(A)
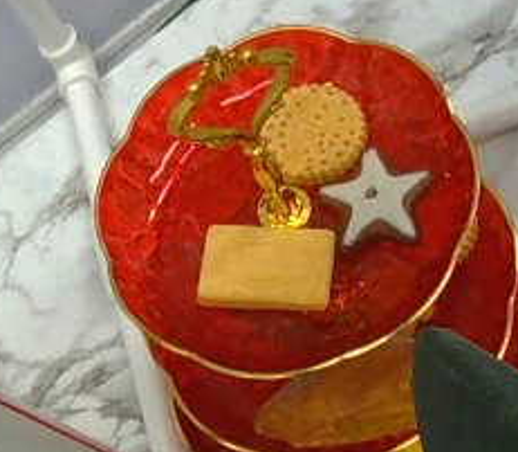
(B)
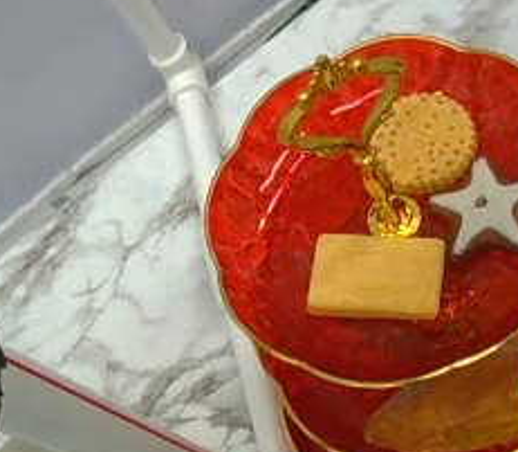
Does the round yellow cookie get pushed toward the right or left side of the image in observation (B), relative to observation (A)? right
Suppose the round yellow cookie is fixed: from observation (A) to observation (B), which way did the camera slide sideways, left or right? left
